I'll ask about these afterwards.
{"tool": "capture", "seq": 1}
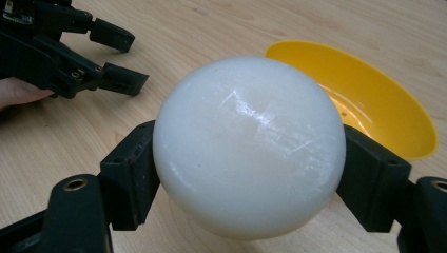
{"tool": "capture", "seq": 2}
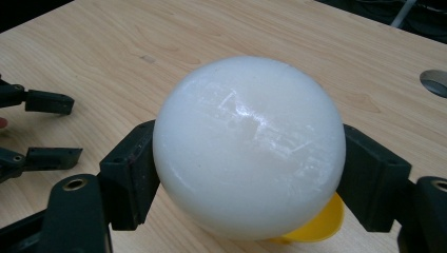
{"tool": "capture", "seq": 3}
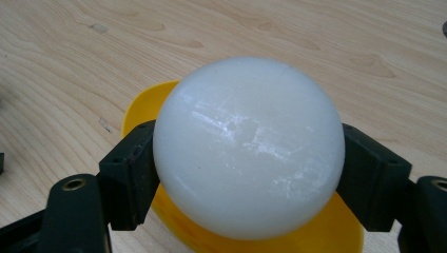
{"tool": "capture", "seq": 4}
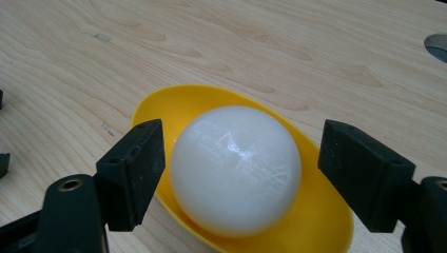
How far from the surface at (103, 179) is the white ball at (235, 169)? 56mm.
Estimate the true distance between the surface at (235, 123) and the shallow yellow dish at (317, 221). 63mm.
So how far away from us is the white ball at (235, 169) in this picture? 104mm.
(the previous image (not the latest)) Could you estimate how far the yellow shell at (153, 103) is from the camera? 125mm.
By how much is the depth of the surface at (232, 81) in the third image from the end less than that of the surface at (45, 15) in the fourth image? 203mm.
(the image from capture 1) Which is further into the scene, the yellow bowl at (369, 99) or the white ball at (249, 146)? The yellow bowl.
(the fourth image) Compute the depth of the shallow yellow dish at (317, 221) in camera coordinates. 112mm.
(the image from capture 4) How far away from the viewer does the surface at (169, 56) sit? 236mm.
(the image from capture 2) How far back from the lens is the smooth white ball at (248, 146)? 67mm.
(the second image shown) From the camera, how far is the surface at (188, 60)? 306mm.
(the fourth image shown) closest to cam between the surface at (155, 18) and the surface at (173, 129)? The surface at (173, 129).
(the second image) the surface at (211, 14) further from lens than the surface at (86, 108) Yep.
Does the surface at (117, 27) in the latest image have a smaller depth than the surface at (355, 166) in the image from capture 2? Nope.
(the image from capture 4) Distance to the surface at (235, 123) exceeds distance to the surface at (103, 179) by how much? 52mm.
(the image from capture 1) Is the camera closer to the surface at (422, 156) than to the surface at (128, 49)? Yep.
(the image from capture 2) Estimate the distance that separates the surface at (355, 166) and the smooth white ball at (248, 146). 40mm.
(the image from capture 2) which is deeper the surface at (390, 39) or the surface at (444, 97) The surface at (390, 39).
